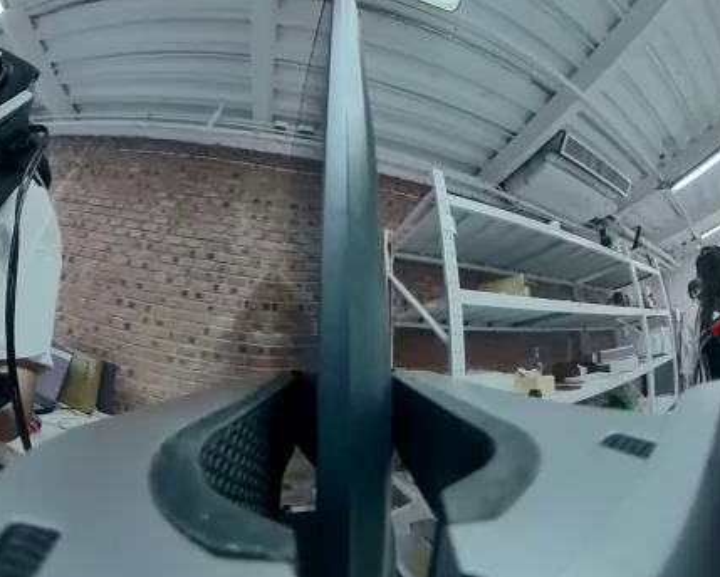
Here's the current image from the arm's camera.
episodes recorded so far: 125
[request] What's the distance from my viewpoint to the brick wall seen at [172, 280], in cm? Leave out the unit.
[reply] 117.3
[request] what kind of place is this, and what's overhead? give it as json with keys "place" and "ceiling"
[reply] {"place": "indoor workshop or storage room", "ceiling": "white corrugated panels with beams"}
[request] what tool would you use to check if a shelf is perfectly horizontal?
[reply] a spirit level
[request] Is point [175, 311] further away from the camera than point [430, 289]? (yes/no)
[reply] No
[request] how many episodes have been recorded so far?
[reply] 125 episodes
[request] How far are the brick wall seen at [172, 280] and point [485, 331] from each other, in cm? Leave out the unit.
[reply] 194.3
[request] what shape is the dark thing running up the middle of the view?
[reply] it's a long, narrow upright bar that tapers toward the top.
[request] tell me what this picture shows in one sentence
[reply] a wide-angle view past a dark vertical bar and grey gripper parts, with a brick wall, white metal shelves and part of a person in the room behind.
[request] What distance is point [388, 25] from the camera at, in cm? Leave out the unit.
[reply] 97.7
